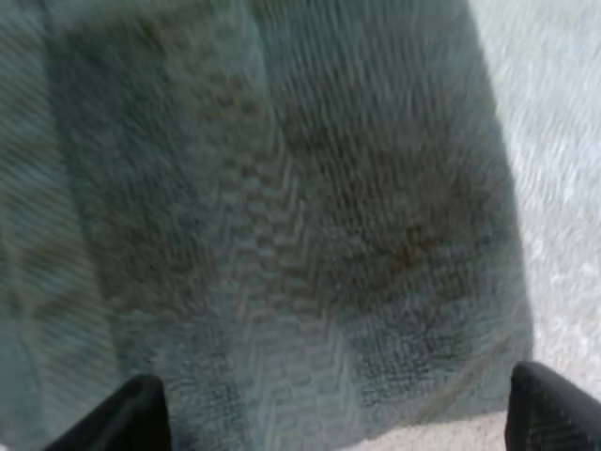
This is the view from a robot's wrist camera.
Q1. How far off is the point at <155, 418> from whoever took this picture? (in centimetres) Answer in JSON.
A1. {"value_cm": 8.8}

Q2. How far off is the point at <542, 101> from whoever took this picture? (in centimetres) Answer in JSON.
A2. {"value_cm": 16.7}

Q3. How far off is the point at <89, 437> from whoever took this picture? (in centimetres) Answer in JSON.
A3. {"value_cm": 7.4}

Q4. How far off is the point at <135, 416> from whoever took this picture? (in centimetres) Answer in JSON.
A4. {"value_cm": 8.0}

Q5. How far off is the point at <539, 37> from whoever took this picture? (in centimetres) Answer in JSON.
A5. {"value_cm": 16.3}

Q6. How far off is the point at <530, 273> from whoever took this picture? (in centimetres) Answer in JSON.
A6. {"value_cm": 18.7}

